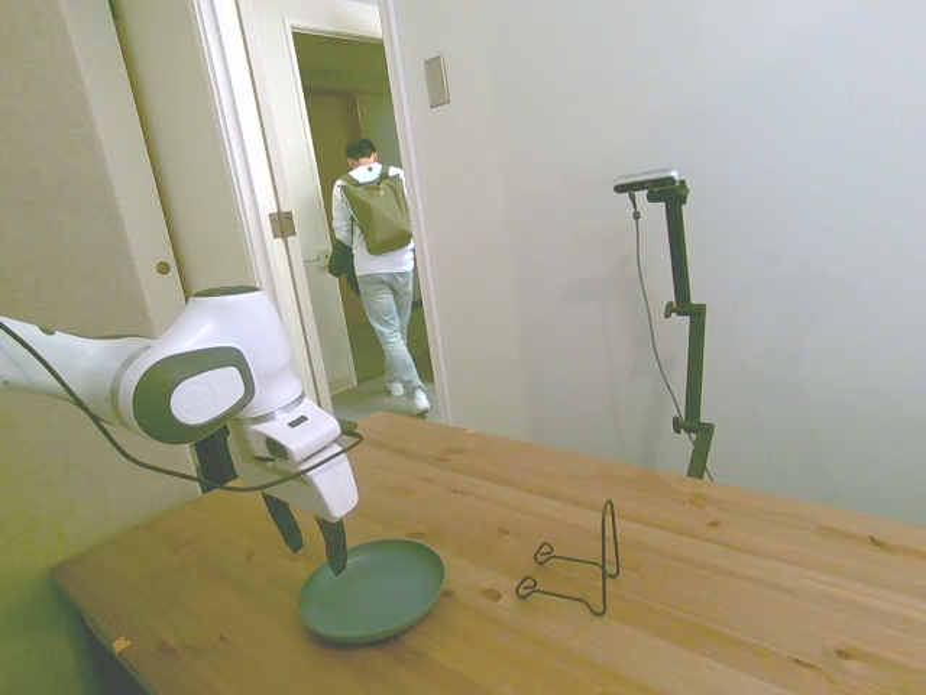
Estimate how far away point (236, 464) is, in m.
0.70
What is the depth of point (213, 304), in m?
0.55
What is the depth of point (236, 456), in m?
0.70
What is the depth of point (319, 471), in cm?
58.1
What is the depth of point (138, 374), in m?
0.50
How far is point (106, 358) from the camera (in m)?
0.56
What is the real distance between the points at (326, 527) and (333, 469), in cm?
8.7
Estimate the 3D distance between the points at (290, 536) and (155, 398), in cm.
29.8
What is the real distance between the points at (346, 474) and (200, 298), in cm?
23.2
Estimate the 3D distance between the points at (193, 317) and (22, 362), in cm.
14.7
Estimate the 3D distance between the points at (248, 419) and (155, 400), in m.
0.11
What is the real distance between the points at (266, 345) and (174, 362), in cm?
9.5
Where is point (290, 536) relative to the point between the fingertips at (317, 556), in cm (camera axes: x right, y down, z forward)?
-3.9, -2.0, 1.4
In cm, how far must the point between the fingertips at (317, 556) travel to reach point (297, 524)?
5.0
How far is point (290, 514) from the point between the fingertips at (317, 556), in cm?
6.3
